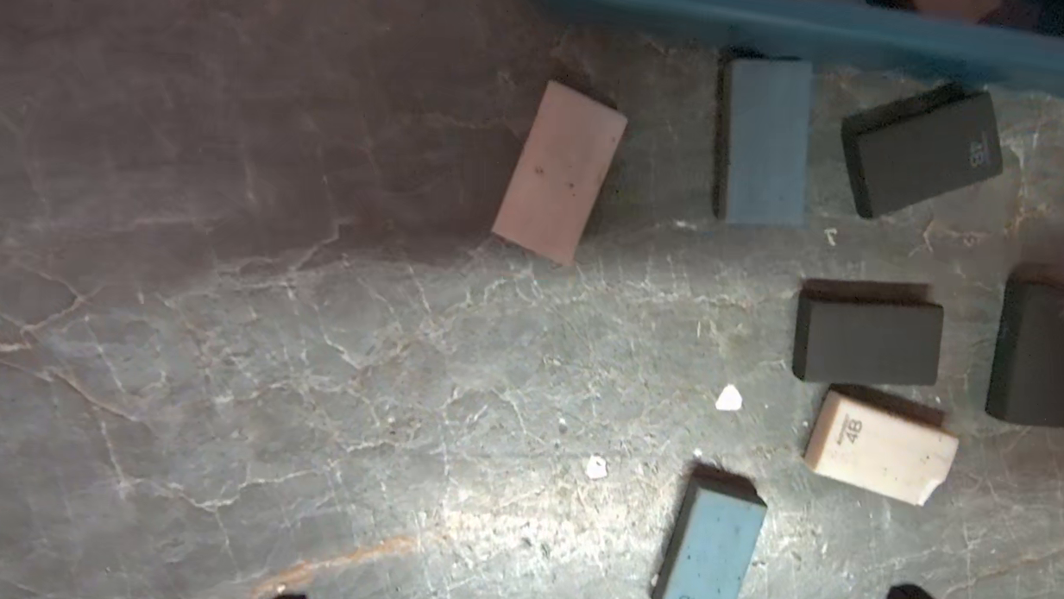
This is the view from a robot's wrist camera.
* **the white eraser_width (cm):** 2.5
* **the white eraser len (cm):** 4.7
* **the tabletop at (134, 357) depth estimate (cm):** 17.3
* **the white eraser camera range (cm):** 18.8
